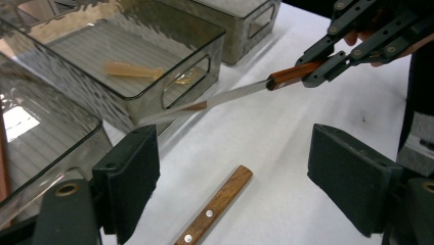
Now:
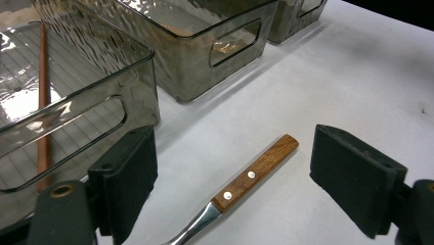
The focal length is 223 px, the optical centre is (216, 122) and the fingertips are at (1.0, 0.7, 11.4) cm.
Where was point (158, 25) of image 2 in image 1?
[107, 87]
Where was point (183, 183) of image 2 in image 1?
[149, 229]
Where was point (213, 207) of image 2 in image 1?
out of view
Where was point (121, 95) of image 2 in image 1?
[77, 167]
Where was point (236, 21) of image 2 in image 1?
[183, 66]
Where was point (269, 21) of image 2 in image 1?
[218, 53]
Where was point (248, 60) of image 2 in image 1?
[204, 89]
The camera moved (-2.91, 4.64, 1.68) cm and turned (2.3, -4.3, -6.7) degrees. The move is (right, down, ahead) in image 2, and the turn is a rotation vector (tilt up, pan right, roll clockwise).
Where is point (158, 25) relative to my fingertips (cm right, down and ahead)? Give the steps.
Match in image 1: (107, 87)
Lens distortion: small
Without the rotation = (107, 87) rotated by (-2.3, 4.3, 6.7) degrees = (132, 86)
Parallax in y = 86 - 25 = 61 px
Pixels from centre = 86 - 122 = -36 px
Depth = (focal length × move down - pixels from centre × move ahead) / parallax = (223 × 4.64 - (-36) × 1.68) / 61 = (1034.72 - (-60.48)) / 61 = 1095.2 / 61 = 18.0 cm
Right of the camera ≈ -4.8 cm
Down from the camera ≈ -7.9 cm
Offset = (right, down, depth) - fingertips = (-4.8, -7.9, 18.0) - (1.0, 0.7, 11.4) = (-5.8, -8.6, 6.6) cm
Would closing now pinch that exact spot? no
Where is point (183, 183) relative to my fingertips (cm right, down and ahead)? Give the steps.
Match in image 1: (149, 229)
Lens distortion: small
Without the rotation = (149, 229) rotated by (-2.3, 4.3, 6.7) degrees = (153, 230)
Parallax in y = 230 - 183 = 47 px
Pixels from centre = 230 - 122 = 108 px
Depth = (focal length × move down - pixels from centre × move ahead) / parallax = (223 × 4.64 - 108 × 1.68) / 47 = (1034.72 - 181.44) / 47 = 853.28 / 47 = 18.2 cm
Right of the camera = (x - centre x) × depth / focal length = (183 - 216) × 18.2 / 223 = -2.7 cm
Down from the camera = (y - centre y) × depth / focal length = (183 - 122) × 18.2 / 223 = 5.0 cm
Offset = (right, down, depth) - fingertips = (-2.7, 5.0, 18.2) - (1.0, 0.7, 11.4) = (-3.7, 4.3, 6.8) cm
Would closing now pinch that exact spot? no
